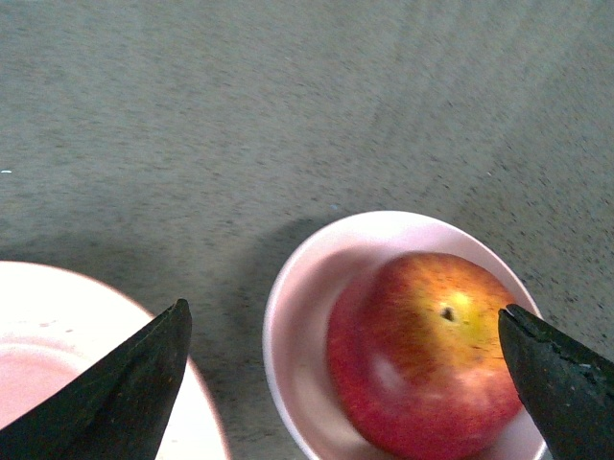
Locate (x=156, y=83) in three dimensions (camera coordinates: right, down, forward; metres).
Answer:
(-0.113, -0.115, 0.287)

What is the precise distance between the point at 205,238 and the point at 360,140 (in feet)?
0.444

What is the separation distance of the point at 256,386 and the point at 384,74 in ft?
0.894

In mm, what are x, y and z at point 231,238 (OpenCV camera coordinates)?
(-43, 1, 224)

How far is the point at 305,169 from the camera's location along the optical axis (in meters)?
0.260

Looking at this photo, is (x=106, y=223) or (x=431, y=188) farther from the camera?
(x=431, y=188)

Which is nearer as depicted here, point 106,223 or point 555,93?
point 106,223

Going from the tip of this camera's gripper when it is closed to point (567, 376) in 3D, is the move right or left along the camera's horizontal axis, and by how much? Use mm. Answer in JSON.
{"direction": "right", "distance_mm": 45}

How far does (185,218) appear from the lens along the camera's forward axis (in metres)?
0.227

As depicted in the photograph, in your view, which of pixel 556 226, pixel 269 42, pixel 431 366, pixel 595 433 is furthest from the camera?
pixel 269 42

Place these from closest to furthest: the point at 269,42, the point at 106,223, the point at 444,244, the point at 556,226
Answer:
the point at 444,244 → the point at 106,223 → the point at 556,226 → the point at 269,42

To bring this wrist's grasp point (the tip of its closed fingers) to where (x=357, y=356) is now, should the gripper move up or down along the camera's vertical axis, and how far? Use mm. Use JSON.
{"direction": "down", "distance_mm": 26}

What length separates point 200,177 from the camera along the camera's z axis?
0.245 m

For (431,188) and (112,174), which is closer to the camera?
(112,174)

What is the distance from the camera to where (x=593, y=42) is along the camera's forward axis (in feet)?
1.292

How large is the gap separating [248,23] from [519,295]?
0.313 meters

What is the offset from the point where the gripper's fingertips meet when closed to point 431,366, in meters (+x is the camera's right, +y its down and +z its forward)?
(0.033, 0.023, 0.026)

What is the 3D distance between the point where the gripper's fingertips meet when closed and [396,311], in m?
0.048

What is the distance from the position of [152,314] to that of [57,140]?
0.469ft

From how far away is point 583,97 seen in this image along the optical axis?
343 millimetres

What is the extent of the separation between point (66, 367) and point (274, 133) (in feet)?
0.619

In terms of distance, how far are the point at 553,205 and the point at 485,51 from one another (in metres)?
0.186

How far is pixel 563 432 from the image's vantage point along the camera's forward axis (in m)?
0.080

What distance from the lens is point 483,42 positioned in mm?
375

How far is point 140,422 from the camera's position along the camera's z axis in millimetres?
78

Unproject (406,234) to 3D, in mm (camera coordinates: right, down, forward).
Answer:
(51, -1, 195)

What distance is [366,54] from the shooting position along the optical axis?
0.340m
